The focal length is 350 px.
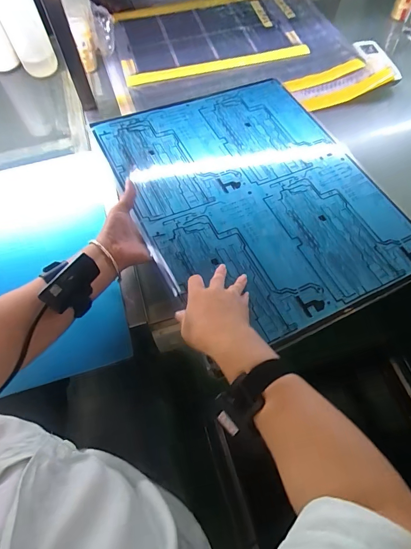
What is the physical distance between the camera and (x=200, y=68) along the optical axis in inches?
31.64

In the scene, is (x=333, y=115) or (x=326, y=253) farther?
(x=333, y=115)

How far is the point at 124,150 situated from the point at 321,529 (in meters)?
0.619

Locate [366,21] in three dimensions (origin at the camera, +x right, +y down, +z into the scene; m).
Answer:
(0.466, -0.728, 1.015)

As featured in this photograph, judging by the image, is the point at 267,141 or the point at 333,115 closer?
the point at 267,141

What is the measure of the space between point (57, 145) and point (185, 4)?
54.5 cm

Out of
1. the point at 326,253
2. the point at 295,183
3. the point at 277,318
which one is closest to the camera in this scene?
the point at 277,318

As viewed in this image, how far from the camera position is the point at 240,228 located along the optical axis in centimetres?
57.3

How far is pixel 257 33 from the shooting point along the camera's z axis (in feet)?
2.928

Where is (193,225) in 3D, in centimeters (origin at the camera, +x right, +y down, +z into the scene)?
(-1.9, -8.0, 57.1)

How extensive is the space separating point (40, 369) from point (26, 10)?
2.249 feet

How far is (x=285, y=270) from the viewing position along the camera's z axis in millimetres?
539

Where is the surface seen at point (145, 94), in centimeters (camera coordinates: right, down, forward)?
(-13.1, -39.4, 77.8)

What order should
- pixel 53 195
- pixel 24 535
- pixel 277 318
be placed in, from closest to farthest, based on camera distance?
pixel 24 535
pixel 277 318
pixel 53 195

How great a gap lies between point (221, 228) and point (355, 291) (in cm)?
22.9

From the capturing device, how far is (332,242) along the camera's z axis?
22.42 inches

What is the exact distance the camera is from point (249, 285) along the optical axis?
52.4 cm

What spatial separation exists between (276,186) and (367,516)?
0.507 metres

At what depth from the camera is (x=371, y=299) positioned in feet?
1.697

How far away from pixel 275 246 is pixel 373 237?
16.6 centimetres

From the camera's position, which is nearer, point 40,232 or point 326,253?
point 326,253

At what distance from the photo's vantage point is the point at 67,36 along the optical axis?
0.679 metres

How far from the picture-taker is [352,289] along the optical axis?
0.526 metres
